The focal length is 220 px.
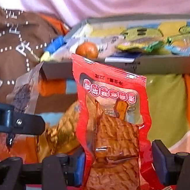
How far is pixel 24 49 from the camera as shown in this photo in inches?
16.04

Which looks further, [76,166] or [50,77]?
[50,77]

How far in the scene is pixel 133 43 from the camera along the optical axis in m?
0.323

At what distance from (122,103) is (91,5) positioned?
1.534 feet

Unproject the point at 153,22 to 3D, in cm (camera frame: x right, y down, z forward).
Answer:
(14.7, -18.6, 51.6)

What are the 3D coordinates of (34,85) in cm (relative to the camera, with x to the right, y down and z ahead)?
(-6.9, -1.0, 23.9)

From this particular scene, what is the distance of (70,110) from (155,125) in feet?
0.380

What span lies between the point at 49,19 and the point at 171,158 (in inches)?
19.68

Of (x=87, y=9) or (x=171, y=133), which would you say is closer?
(x=171, y=133)

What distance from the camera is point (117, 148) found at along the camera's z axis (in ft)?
0.433

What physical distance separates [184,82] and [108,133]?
0.215 meters

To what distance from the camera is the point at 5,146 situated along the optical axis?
0.645ft

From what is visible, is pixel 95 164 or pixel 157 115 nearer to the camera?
pixel 95 164

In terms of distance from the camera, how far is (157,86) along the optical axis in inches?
11.94

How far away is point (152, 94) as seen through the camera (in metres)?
0.296

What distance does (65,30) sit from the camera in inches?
21.13

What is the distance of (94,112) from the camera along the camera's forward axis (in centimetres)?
13.9

